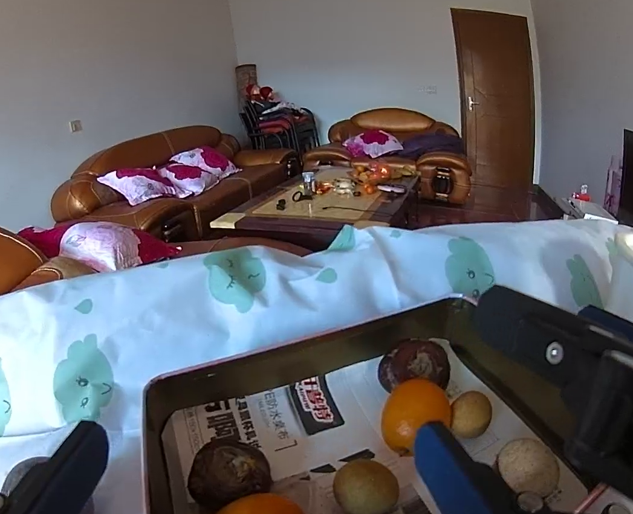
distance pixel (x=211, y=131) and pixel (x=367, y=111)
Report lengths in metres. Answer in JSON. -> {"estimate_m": 1.65}
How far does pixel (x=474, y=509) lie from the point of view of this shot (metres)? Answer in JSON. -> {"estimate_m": 0.06}
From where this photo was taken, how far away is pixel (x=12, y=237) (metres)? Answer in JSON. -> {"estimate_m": 0.88}
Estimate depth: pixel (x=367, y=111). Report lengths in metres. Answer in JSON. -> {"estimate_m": 3.81}
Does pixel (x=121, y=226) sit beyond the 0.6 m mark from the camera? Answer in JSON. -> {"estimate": true}
